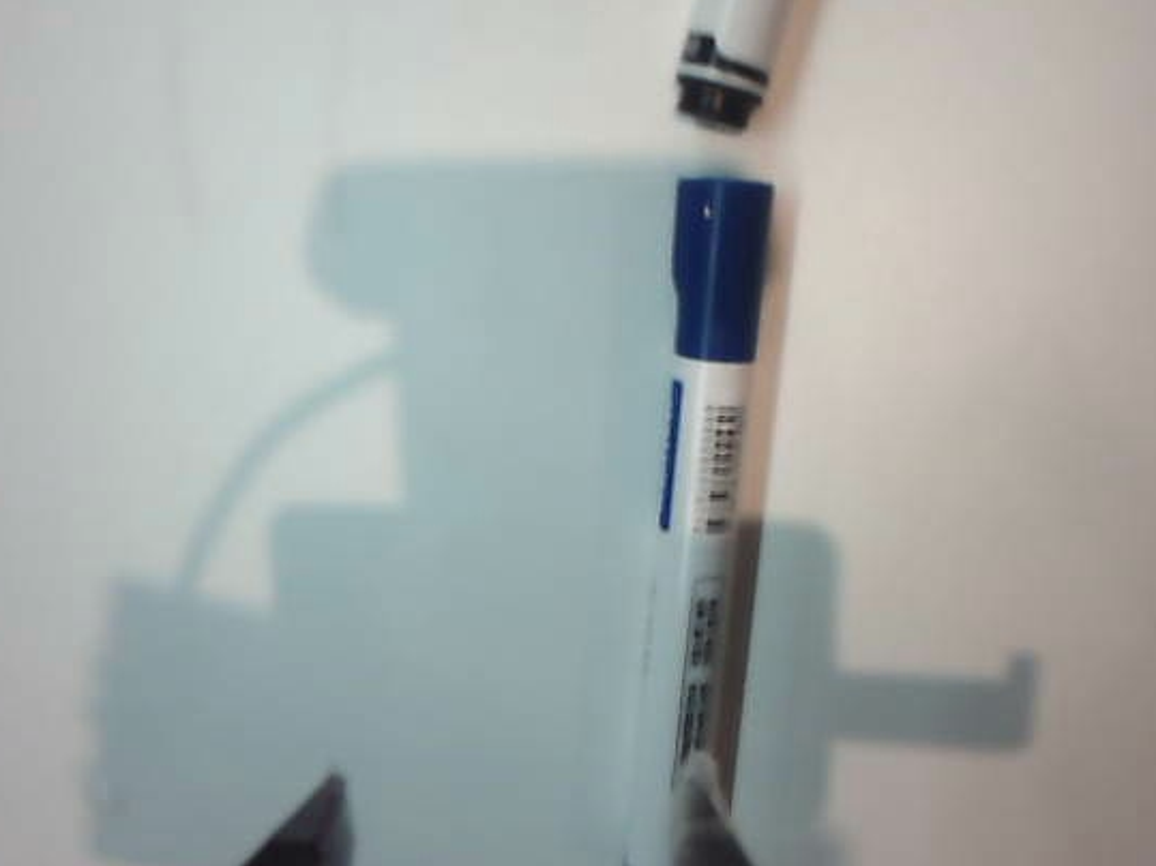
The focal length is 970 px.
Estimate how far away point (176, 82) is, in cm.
18.6
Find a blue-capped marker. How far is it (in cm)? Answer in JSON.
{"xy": [723, 213], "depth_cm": 16.4}
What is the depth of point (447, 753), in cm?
21.2
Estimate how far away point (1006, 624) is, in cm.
18.7
